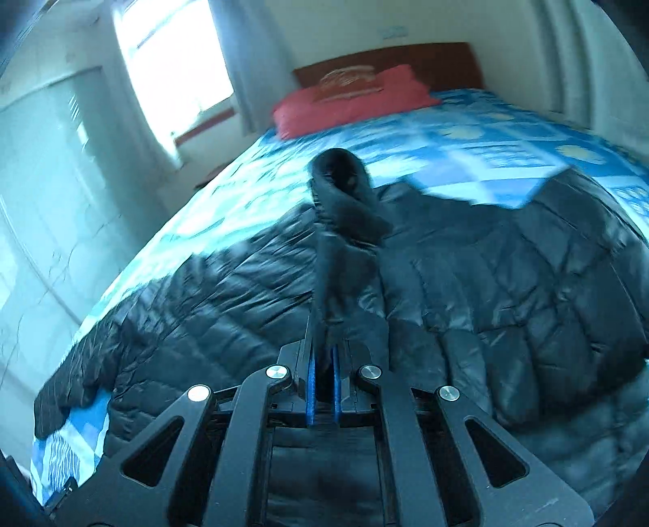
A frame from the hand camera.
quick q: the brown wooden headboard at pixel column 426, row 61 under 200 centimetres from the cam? Yes
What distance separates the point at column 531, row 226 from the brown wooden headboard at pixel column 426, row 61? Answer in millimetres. 1458 millimetres
